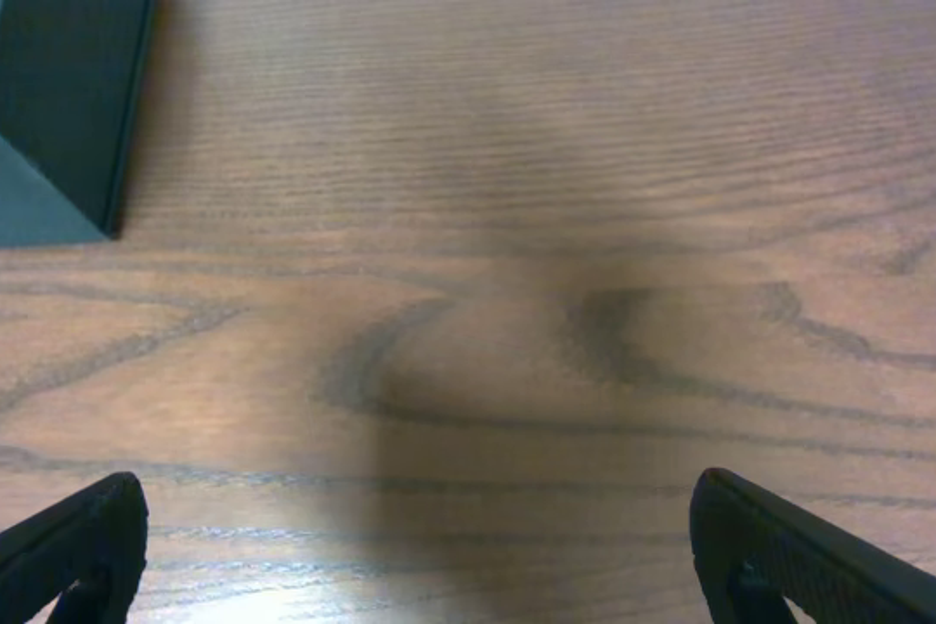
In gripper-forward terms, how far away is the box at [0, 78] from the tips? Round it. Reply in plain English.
It's 4 inches.
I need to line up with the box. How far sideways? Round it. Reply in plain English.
Estimate: 5 inches to the left.
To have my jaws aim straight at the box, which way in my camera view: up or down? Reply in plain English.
Go up to aim at the box.
